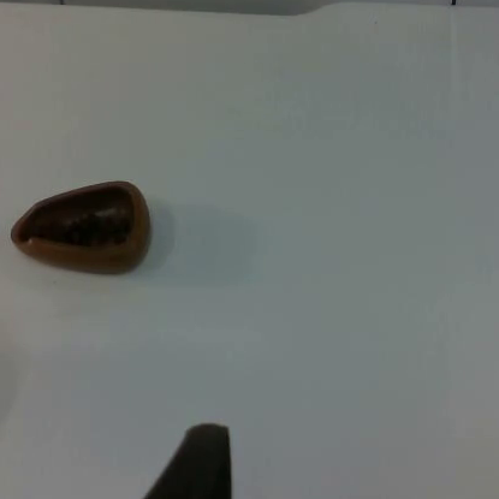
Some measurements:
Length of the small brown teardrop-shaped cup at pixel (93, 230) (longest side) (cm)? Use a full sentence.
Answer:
Judging from the image, the small brown teardrop-shaped cup at pixel (93, 230) is about 9.3 cm long.
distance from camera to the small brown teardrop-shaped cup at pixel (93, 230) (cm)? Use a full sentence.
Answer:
The distance from the camera to the small brown teardrop-shaped cup at pixel (93, 230) is 52.5 cm.
